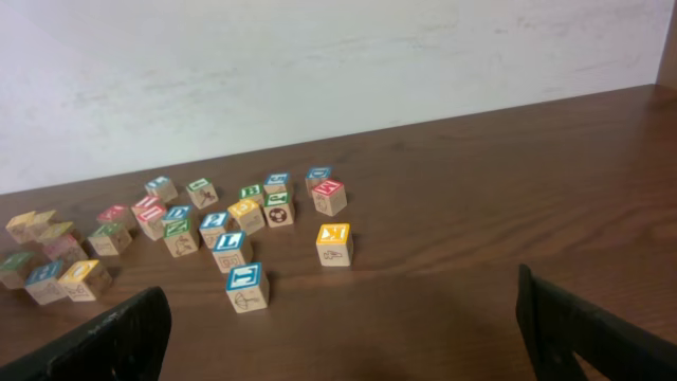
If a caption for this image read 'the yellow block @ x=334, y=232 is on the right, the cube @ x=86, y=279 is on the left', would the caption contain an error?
no
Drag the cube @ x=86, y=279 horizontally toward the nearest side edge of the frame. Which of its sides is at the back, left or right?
right
